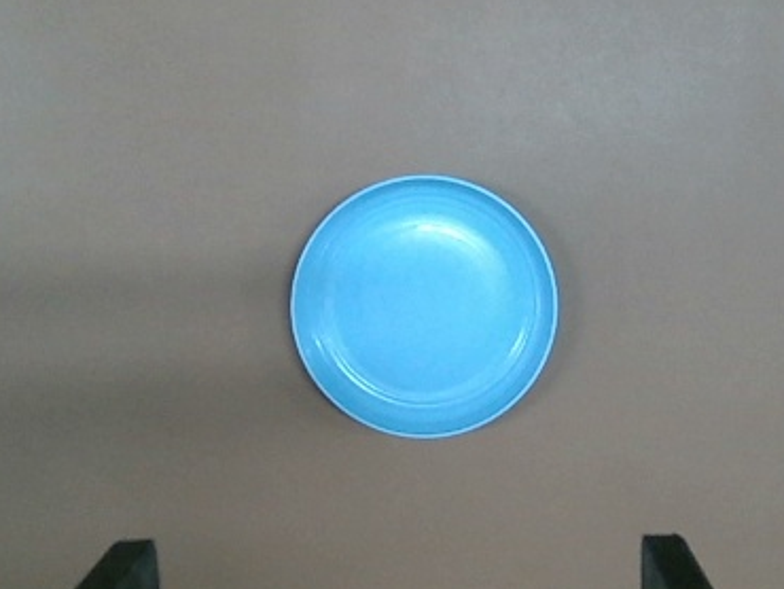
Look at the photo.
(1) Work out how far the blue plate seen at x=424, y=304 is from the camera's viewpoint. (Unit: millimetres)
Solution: 625 millimetres.
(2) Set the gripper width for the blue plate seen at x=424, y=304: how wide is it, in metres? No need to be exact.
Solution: 0.20 metres.
